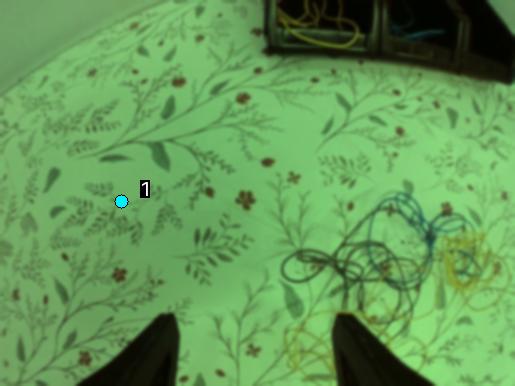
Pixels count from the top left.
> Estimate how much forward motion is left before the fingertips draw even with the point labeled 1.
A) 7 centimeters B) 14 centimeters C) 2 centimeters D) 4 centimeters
B
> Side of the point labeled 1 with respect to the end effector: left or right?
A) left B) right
A
